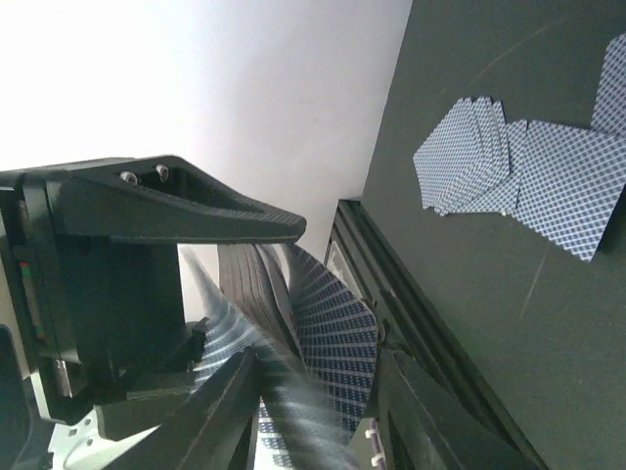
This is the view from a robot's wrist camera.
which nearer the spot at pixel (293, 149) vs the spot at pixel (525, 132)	The spot at pixel (525, 132).
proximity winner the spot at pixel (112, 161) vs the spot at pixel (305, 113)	The spot at pixel (112, 161).
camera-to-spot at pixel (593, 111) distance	206 mm.
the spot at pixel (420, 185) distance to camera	374 mm.
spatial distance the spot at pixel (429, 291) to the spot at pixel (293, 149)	296 mm.
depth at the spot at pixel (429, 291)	352 mm.
